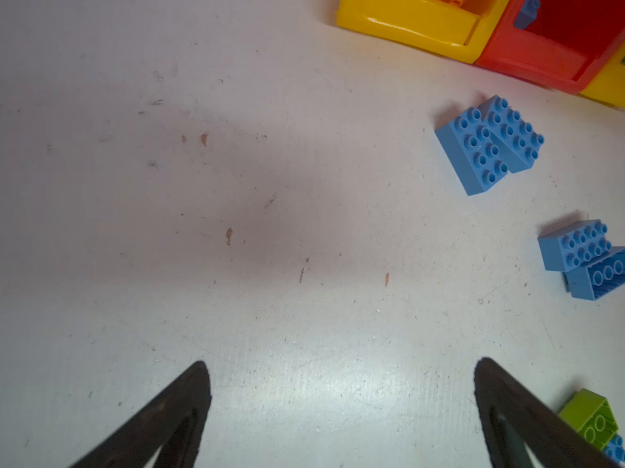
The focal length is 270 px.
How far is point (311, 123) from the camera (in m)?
0.203
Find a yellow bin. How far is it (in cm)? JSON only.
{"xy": [418, 21], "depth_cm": 19.3}
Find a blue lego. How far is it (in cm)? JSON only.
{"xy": [578, 242], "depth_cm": 24.6}
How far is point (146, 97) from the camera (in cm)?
17.2
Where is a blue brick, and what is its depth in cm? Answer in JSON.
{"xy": [465, 140], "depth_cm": 21.8}
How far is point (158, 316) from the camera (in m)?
0.166
